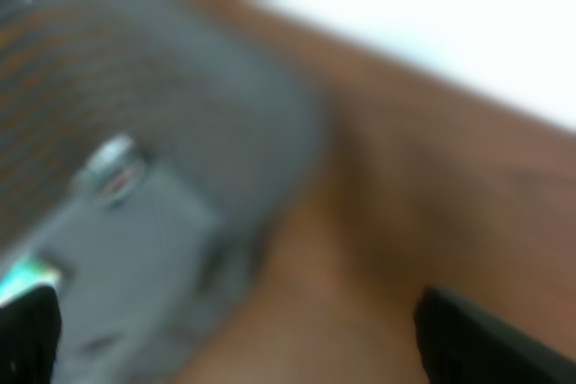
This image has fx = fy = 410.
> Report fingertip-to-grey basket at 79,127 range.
Estimated at 38.4 cm.
